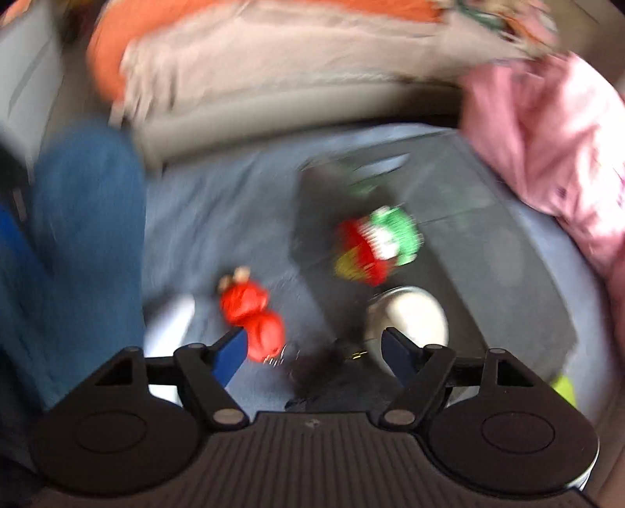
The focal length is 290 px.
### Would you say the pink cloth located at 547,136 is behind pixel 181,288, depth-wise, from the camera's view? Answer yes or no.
yes

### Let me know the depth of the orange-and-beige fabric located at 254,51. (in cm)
Close to 48.4 centimeters.

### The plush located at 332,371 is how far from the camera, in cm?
It's 32.0 centimeters away.

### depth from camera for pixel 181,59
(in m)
It's roughly 0.423 meters from the lens.

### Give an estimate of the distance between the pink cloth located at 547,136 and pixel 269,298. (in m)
I get 0.563 meters.

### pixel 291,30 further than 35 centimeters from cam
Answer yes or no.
yes

